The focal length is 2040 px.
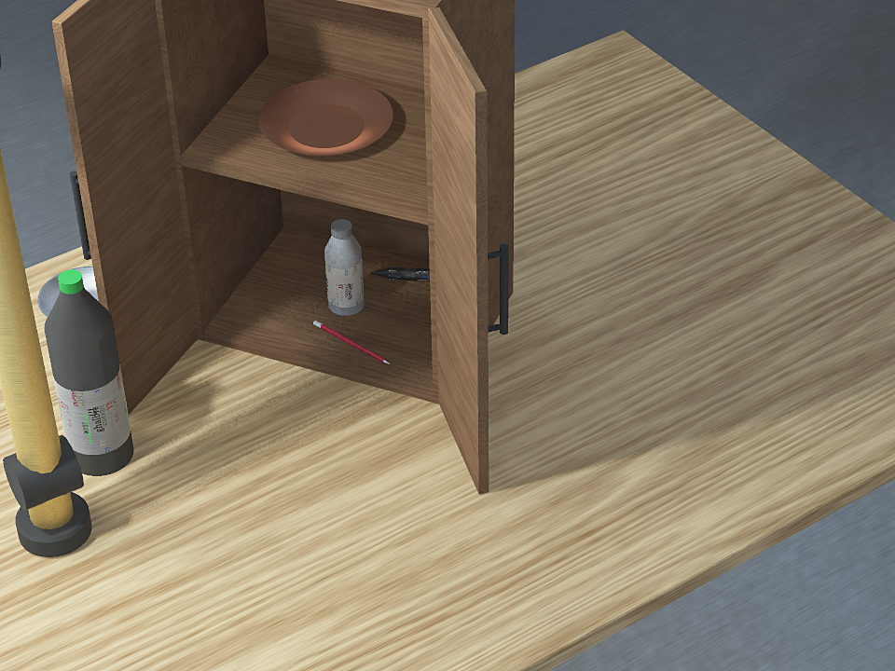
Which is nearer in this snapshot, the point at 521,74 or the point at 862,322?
the point at 862,322

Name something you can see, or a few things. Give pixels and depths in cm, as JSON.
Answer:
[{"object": "bottle", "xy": [88, 378], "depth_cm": 263.3}, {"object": "plate", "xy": [325, 116], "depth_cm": 279.7}]

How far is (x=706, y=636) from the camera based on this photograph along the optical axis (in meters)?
3.52

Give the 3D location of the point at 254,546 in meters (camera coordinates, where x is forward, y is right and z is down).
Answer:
(2.644, -0.250, 0.274)

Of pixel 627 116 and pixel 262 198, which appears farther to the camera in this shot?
pixel 627 116

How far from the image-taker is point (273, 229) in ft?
10.16

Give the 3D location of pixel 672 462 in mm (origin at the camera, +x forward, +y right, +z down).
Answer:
(2748, 304, 172)

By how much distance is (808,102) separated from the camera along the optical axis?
4737mm

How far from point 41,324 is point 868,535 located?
157.6 centimetres

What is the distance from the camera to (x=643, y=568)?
2603 millimetres

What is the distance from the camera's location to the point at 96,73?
2510 mm

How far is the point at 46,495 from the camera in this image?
2.57 meters

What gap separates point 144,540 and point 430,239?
0.54m

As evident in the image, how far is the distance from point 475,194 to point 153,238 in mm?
567

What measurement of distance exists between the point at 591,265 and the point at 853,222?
421 mm

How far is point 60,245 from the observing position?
4.38 m

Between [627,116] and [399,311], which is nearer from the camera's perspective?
[399,311]

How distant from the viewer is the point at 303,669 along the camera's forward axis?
8.158 feet
